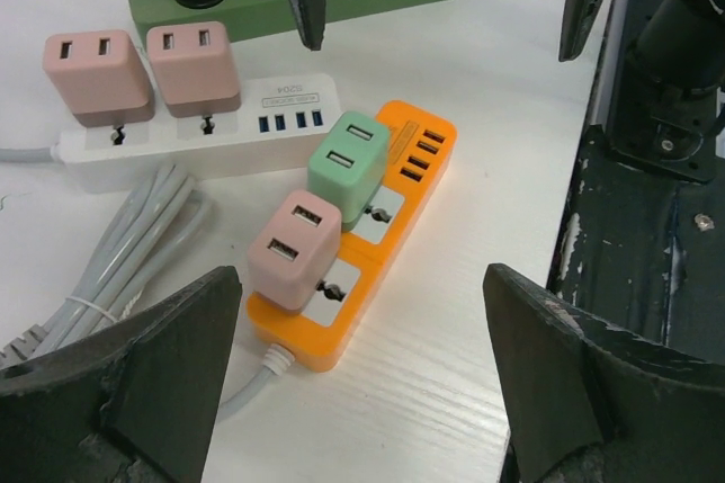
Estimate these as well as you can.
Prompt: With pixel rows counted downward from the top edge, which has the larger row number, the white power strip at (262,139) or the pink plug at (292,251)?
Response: The pink plug

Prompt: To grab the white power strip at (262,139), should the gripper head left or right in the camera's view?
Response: Left

